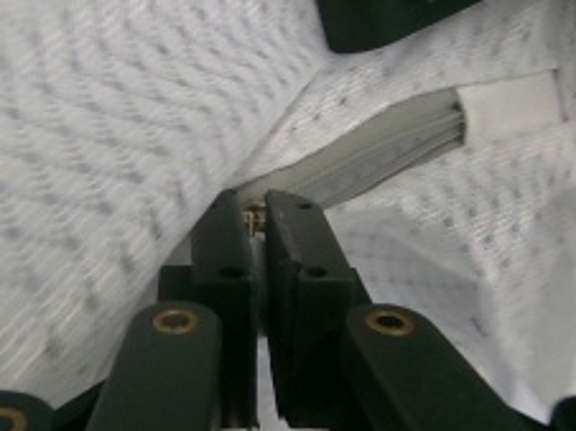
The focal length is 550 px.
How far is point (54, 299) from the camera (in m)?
0.11
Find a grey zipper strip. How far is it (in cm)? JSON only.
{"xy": [368, 159], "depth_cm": 14.9}
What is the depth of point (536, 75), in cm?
16.5
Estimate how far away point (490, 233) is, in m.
0.16
